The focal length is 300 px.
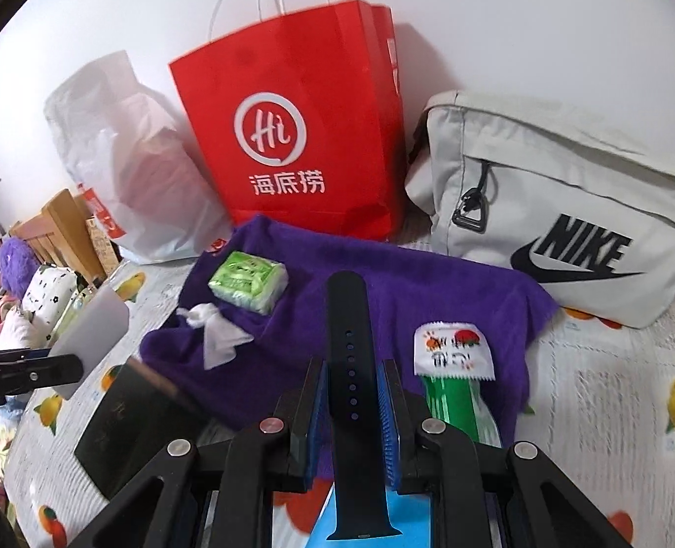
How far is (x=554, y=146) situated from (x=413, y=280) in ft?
0.62

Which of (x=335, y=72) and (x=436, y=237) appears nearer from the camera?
(x=335, y=72)

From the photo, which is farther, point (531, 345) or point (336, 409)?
point (531, 345)

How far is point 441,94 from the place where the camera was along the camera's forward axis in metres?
0.23

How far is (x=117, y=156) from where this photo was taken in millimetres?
279

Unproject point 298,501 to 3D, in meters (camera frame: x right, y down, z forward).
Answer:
(-0.031, 0.166, 0.176)

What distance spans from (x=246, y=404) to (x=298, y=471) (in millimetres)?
189

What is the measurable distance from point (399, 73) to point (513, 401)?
36.1 centimetres

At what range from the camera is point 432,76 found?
295 millimetres

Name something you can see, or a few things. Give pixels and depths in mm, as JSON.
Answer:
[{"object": "green snack packet", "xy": [455, 405], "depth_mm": 187}, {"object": "grey Nike bag", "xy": [569, 231], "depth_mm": 200}, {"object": "purple towel", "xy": [396, 291], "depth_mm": 298}, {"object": "green tissue pack", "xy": [248, 281], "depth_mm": 307}, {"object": "black watch strap", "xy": [349, 374], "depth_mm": 115}, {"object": "white crumpled cloth", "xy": [213, 330], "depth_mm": 277}]

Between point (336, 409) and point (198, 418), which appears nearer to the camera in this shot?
point (336, 409)

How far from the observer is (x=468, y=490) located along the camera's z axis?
4.9cm

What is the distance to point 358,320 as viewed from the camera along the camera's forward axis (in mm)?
133

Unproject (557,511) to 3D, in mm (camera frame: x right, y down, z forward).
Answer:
(51, 55, 39)

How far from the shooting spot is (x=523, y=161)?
20.6cm

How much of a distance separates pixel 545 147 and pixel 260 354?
311 mm

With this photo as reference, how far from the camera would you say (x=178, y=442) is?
2.55 inches

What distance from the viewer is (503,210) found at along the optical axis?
23.0cm
